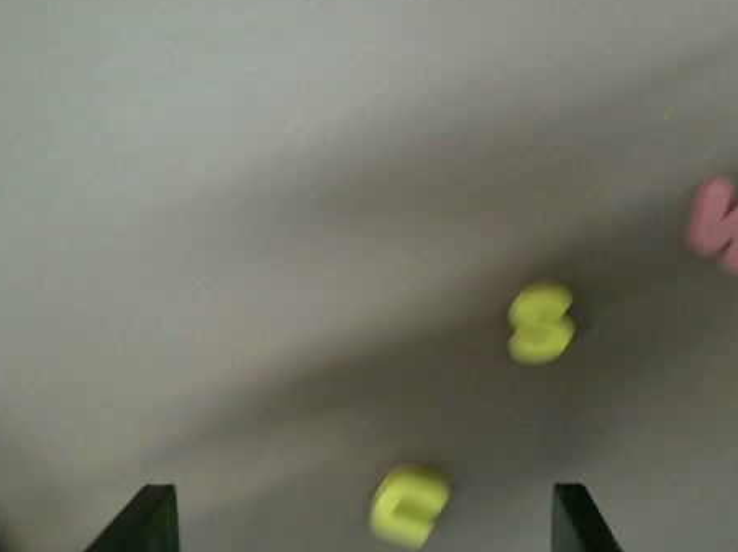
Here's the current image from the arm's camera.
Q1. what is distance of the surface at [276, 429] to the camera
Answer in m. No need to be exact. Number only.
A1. 0.24

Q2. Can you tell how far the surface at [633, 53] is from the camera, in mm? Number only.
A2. 206

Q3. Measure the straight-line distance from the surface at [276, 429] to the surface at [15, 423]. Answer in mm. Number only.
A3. 94

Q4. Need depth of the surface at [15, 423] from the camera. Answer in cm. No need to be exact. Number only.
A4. 24

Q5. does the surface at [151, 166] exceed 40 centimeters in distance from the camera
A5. No.

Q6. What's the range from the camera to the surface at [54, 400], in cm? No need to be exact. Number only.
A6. 24

